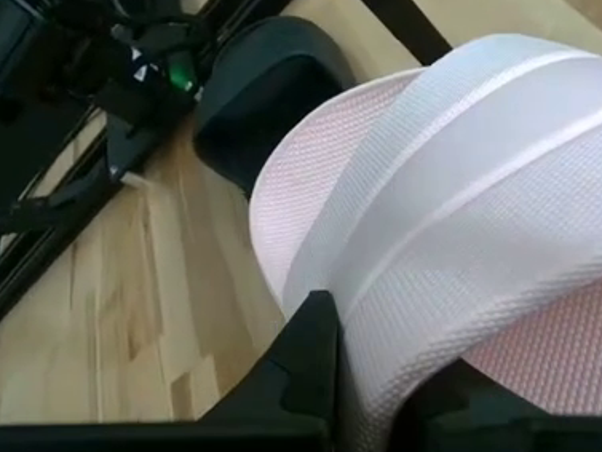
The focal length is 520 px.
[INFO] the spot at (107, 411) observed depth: 38.0 centimeters
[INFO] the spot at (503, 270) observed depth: 7.0 centimeters
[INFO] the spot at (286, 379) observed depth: 6.8 centimeters
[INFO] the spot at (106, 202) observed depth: 50.1 centimeters
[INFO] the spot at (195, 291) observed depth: 35.4 centimeters
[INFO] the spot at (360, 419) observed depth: 7.6 centimeters
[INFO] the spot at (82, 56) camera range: 39.4 centimeters
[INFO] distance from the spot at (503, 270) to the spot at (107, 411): 37.7 centimeters
